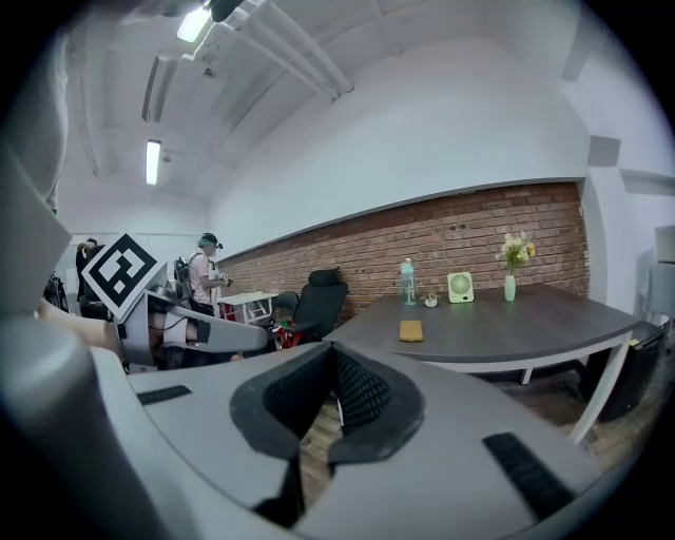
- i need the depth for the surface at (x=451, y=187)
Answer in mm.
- 819 mm
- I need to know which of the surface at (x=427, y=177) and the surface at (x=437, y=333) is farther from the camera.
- The surface at (x=427, y=177)
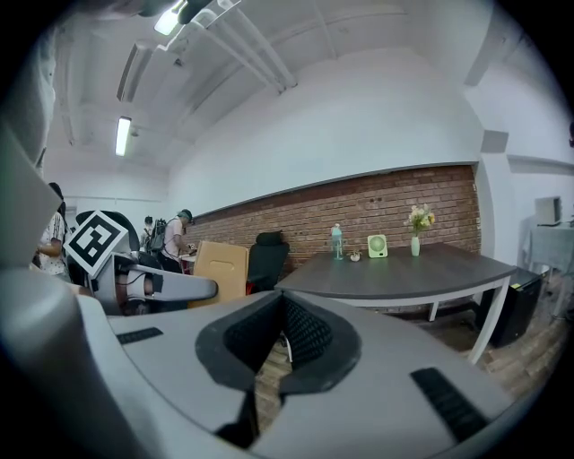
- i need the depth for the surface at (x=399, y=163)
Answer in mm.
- 847 mm
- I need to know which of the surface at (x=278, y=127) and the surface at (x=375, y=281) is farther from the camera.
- The surface at (x=278, y=127)
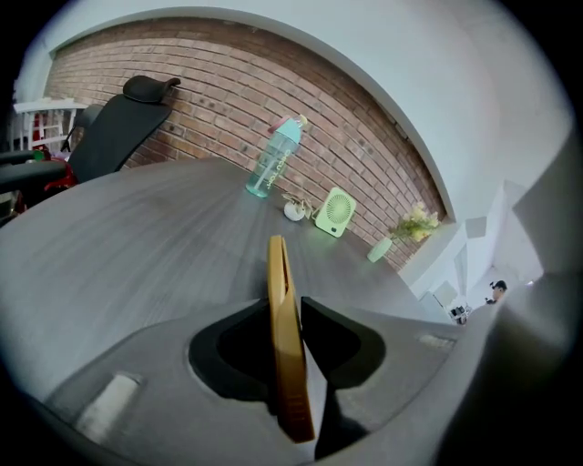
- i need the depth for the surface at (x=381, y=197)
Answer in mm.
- 750 mm
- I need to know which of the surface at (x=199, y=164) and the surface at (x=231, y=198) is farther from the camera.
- The surface at (x=199, y=164)
